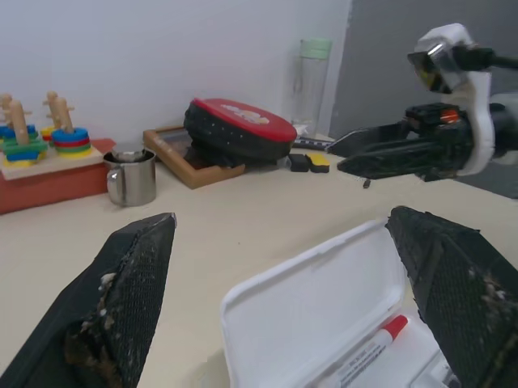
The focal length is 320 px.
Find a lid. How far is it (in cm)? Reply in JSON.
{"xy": [313, 48], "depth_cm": 76.0}
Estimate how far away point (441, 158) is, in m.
0.248
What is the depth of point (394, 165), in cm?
24.7
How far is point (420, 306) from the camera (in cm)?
8.6
